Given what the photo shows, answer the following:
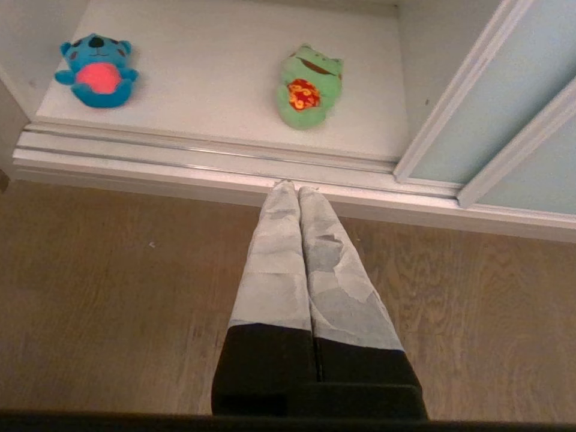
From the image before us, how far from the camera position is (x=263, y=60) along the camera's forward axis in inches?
35.03

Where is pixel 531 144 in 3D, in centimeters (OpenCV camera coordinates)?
(36.8, -10.9, 61.0)

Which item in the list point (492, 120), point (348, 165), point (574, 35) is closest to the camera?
point (574, 35)

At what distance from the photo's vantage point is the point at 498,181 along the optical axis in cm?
69.2

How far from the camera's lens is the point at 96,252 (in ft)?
2.395

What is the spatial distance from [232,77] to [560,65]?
0.592m

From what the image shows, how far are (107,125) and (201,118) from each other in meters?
0.192

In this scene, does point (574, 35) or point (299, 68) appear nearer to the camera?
point (574, 35)

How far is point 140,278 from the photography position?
719 millimetres

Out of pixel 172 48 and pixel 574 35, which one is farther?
pixel 172 48

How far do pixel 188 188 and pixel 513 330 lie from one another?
2.281 ft

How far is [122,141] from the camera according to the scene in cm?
76.4

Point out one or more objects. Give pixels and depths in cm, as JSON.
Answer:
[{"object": "sliding wardrobe door", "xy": [528, 77], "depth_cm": 55.2}, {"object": "green frog", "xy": [308, 87], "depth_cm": 77.8}, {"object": "teal-blue bear", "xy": [98, 74], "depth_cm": 72.9}]

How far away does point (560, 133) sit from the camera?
593 mm

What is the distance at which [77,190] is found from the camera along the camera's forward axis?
783mm

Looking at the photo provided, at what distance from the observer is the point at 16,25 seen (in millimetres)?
671

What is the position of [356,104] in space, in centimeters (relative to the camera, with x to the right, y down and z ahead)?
(14.8, -24.6, 86.2)

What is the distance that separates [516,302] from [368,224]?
12.88 inches
